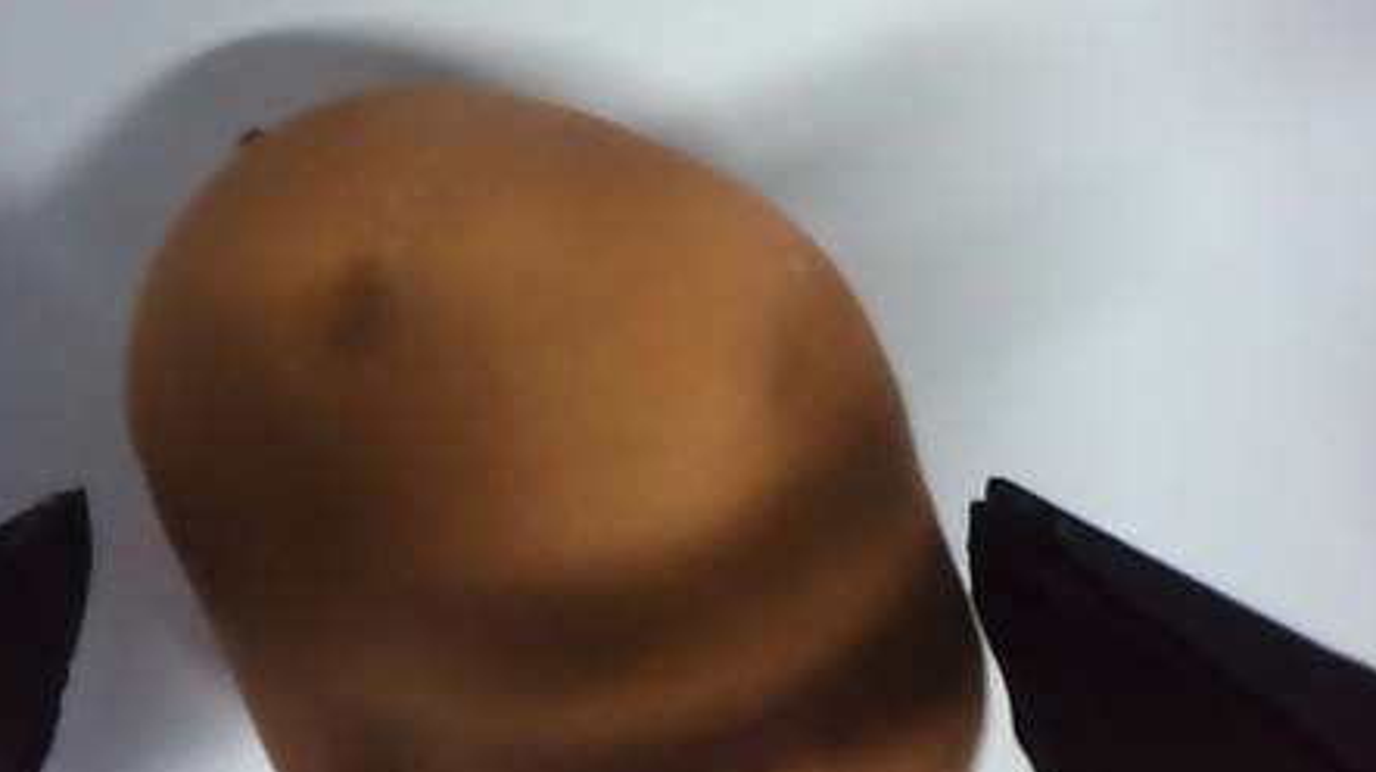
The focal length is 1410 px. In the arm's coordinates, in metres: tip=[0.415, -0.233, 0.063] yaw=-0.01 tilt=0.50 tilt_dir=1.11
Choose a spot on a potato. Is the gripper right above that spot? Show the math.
Potato: at (546, 546)
Where the gripper would land: (536, 533)
Offset right in the image ≈ -0.004 m
Offset up in the image ≈ 0.001 m
Image right, in the arm's axes = (cos(yaw), sin(yaw)) = (cos(-0.01), sin(-0.01)) = (1.000, -0.010)
Image up, in the arm's axes = (-sin(yaw), cos(yaw)) = (0.010, 1.000)
Move = offset right × image right + offset up × image up = -0.004 × (1.000, -0.010) + 0.001 × (0.010, 1.000) = (-0.004, 0.001) m
New position = tip + move = (0.415, -0.233) + (-0.004, 0.001) = (0.411, -0.232) m
Distance to move = √((-0.004)² + 0.001²) = 0.004 m
Lined up (within 0.02 m)? 0.004 < 0.02, so yes
